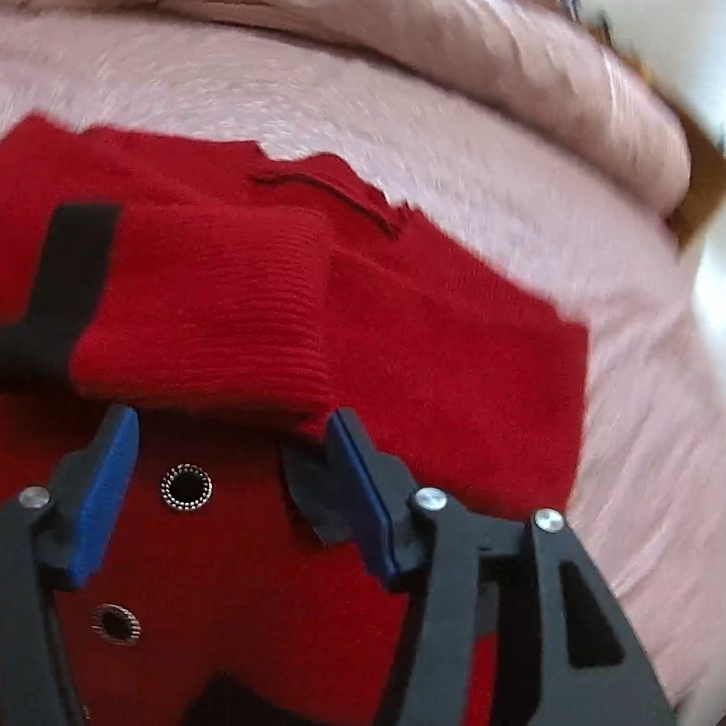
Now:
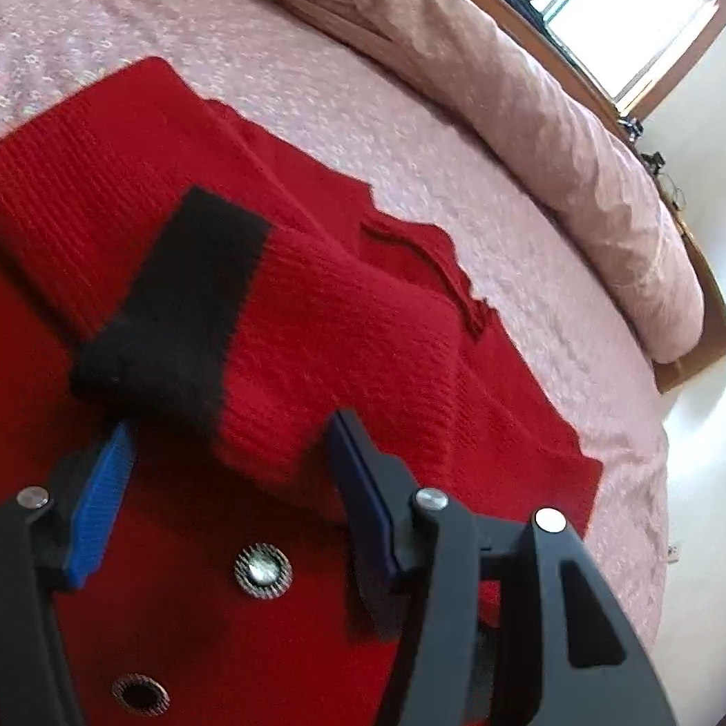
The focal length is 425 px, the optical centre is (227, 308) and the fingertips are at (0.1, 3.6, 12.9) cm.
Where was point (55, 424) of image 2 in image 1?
[7, 416]
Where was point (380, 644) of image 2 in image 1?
[328, 548]
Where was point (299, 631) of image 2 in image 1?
[240, 543]
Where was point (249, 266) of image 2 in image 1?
[106, 246]
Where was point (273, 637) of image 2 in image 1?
[207, 547]
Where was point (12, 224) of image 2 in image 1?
out of view
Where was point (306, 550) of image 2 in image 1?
[227, 464]
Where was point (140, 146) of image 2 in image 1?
[27, 187]
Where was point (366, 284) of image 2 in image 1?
[209, 222]
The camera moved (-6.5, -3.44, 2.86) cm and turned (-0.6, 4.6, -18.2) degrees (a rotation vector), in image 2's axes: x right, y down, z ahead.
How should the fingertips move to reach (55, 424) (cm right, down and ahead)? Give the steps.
Match in image 1: (7, 416)
Lens distortion: too large to triangulate
Estimated depth ≈ 13.5 cm
Right of the camera ≈ -6.0 cm
Down from the camera ≈ 4.0 cm
Offset = (right, down, depth) − fingertips = (-6.0, 4.0, 13.5) − (0.1, 3.6, 12.9) = (-6.1, 0.4, 0.6) cm
Would closing now pinch that exact spot? no
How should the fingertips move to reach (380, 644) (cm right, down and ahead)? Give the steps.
Match in image 1: (328, 548)
Lens distortion: too large to triangulate
Estimated depth ≈ 13.2 cm
Right of the camera ≈ 6.6 cm
Down from the camera ≈ 14.5 cm
Offset = (right, down, depth) − fingertips = (6.6, 14.5, 13.2) − (0.1, 3.6, 12.9) = (6.5, 10.9, 0.3) cm
Would closing now pinch that exact spot? no
